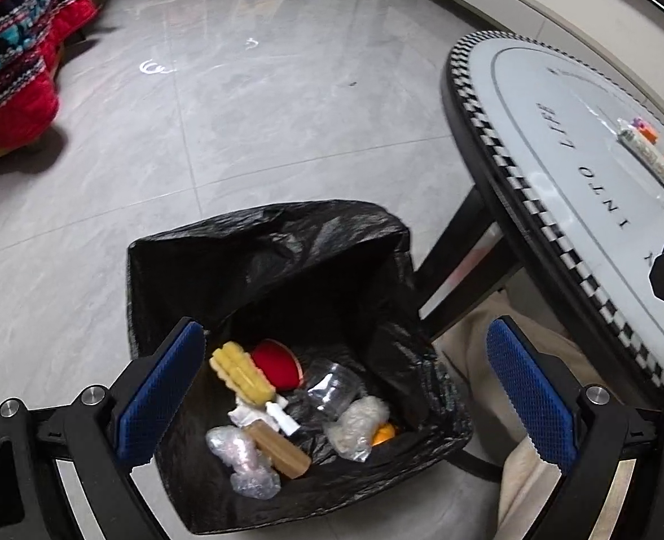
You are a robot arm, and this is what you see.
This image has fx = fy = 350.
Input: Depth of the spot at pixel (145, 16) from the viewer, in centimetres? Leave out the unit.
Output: 114
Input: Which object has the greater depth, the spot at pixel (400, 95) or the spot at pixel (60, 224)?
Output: spot at pixel (400, 95)
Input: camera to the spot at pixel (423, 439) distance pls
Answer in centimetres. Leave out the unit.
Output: 34
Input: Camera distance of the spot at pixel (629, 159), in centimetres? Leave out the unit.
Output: 31
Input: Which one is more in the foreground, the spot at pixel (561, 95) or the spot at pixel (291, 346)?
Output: spot at pixel (561, 95)
